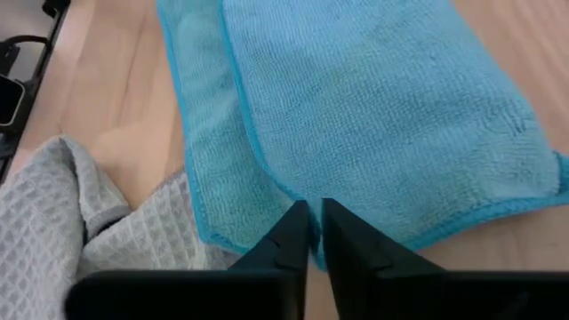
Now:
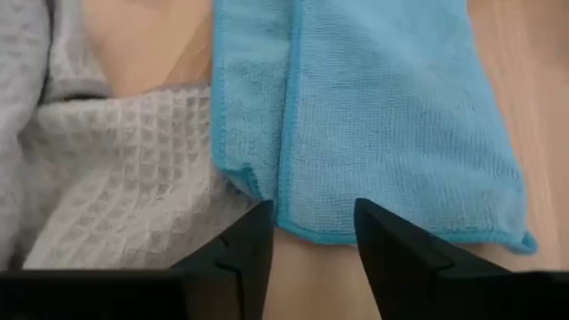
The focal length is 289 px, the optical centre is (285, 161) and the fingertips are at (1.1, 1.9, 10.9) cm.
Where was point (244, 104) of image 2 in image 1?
[216, 169]
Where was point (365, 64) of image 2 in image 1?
[304, 74]
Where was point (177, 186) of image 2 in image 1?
[194, 262]
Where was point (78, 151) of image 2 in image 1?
[120, 265]
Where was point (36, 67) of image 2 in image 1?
[71, 220]
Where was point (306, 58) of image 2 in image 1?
[253, 97]
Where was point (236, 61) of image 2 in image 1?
[199, 135]
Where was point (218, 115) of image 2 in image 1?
[194, 193]
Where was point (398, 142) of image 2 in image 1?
[367, 134]
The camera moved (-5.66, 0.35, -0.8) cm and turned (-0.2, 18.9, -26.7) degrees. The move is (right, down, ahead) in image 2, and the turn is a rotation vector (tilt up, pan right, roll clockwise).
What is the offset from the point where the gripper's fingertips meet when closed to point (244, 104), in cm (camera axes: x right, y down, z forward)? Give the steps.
Match in image 1: (216, 169)
Lens distortion: small
With the camera's turn undone = (216, 169) rotated by (0.2, -18.9, 26.7) degrees = (111, 108)
Shift in x = 111 - 244 = -133 px
Pixels from centre = 111 - 285 = -174 px
Depth = (focal length × move right - pixels from centre × move ahead) / shift = (289 × (-5.66) - (-174) × (-0.8)) / (-133) = (-1635.74 - 139.2) / (-133) = -1774.94 / (-133) = 13.3 cm
Right of the camera = (x - centre x) × depth / focal length = (244 - 285) × 13.3 / 289 = -1.9 cm
Down from the camera = (y - centre y) × depth / focal length = (104 - 161) × 13.3 / 289 = -2.6 cm
From the fingertips = (right, down, depth) - fingertips = (-1.9, -2.6, 13.3) - (1.1, 1.9, 10.9) = (-3.0, -4.5, 2.4) cm
Between the fingers? no
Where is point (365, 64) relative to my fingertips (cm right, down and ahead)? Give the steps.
Match in image 1: (304, 74)
Lens distortion: small
With the camera's turn undone = (304, 74) rotated by (0.2, -18.9, 26.7) degrees = (249, 68)
Shift in x = 249 - 365 = -116 px
Pixels from centre = 249 - 285 = -36 px
Depth = (focal length × move right - pixels from centre × move ahead) / shift = (289 × (-5.66) - (-36) × (-0.8)) / (-116) = (-1635.74 - 28.8) / (-116) = -1664.54 / (-116) = 14.3 cm
Right of the camera = (x - centre x) × depth / focal length = (365 - 285) × 14.3 / 289 = 4.0 cm
Down from the camera = (y - centre y) × depth / focal length = (64 - 161) × 14.3 / 289 = -4.8 cm
From the fingertips = (right, down, depth) - fingertips = (4.0, -4.8, 14.3) - (1.1, 1.9, 10.9) = (2.9, -6.7, 3.4) cm
Between the fingers? no
